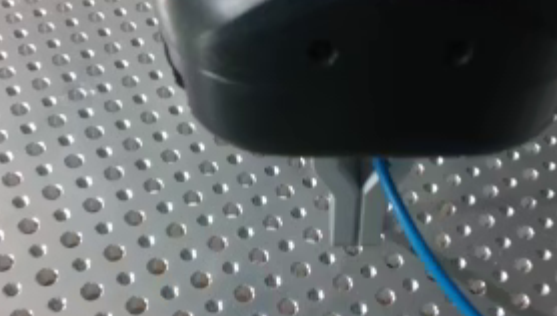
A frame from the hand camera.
Can you tell how far the point at x=423, y=307 is from the camera (millimetres)? Format: JSON -> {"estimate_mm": 267}
Depth reading at the point at x=287, y=301 (millimetres)? Format: JSON -> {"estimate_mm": 264}
What is the depth value of the point at x=221, y=199 (millimetres)? Format: JSON -> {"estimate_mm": 294}
Given 200 mm, is the point at x=123, y=171 nearer the camera than that? Format: JSON -> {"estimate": false}
Estimate how far the point at x=267, y=273 lies from the point at x=327, y=243 in the physical scene. [millimetres] Format: JSON -> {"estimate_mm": 33}
What's the depth of the point at x=267, y=273 in this frame (millimetres)? Format: JSON -> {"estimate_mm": 270}
How far does the camera sit from the point at x=163, y=205 (millimetres)? Format: JSON -> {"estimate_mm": 290}
